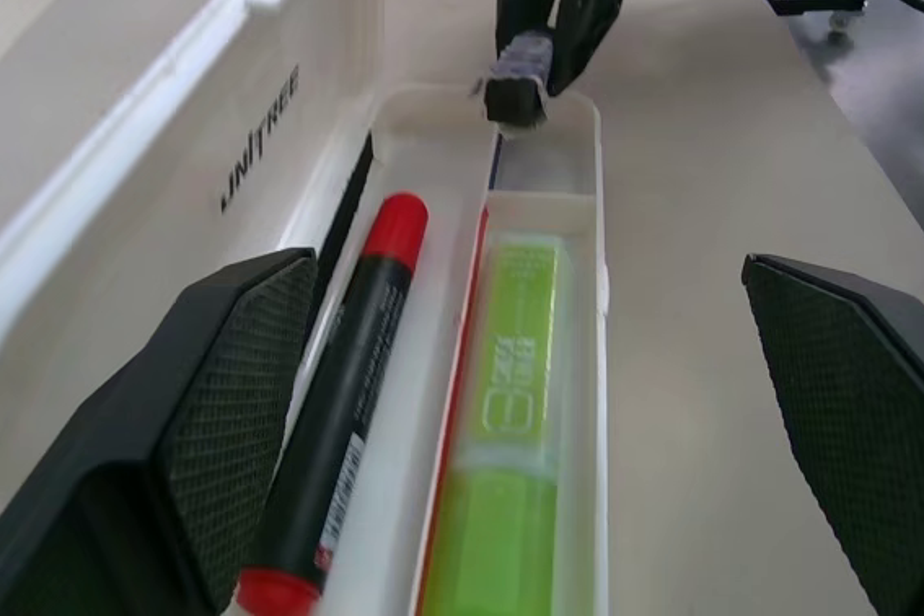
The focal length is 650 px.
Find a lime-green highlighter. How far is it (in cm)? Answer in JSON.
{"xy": [494, 527], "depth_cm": 12.8}
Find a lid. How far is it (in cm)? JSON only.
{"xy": [219, 163], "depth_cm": 13.1}
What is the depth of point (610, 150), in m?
0.229
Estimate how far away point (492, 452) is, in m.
0.139
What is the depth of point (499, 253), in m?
0.182
